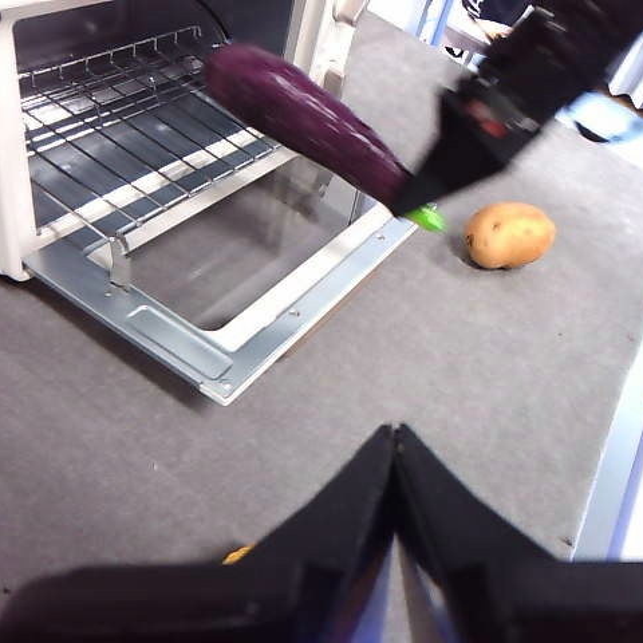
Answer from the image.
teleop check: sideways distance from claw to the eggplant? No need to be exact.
left: 5 cm
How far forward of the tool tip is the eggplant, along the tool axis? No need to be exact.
26 cm
